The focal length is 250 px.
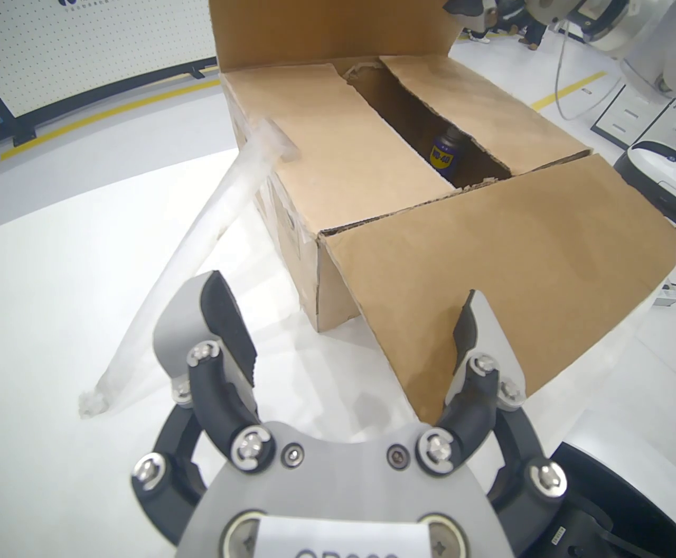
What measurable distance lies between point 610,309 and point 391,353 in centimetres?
14.8

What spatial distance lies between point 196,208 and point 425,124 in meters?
0.355

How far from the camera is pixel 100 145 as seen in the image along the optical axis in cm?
135.7

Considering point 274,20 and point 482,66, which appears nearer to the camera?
point 274,20

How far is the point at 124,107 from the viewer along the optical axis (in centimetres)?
157.4

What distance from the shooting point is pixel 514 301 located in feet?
0.450

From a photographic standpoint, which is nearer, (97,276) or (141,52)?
(97,276)

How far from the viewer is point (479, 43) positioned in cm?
299.9

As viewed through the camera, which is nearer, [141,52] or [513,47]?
[141,52]

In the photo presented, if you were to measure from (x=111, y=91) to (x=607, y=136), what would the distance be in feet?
12.881

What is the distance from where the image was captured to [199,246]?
19.1 centimetres

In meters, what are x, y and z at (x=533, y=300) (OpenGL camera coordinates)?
(0.106, -0.012, -0.139)

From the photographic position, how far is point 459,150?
324 mm

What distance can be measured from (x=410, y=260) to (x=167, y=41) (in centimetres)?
245.4

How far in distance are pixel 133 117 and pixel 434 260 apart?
222.0 centimetres

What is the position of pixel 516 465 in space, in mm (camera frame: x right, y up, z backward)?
(49, -53, -68)

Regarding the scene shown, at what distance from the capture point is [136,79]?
159.2 centimetres

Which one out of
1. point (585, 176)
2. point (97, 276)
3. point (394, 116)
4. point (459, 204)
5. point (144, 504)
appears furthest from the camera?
point (394, 116)

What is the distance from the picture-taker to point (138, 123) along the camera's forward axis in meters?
1.480

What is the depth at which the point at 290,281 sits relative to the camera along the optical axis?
12.10 inches

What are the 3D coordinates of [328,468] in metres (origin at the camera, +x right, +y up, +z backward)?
(-0.004, -0.042, -0.055)

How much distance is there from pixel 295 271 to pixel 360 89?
250 mm

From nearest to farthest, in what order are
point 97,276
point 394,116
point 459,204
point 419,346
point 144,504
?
1. point 144,504
2. point 419,346
3. point 459,204
4. point 97,276
5. point 394,116
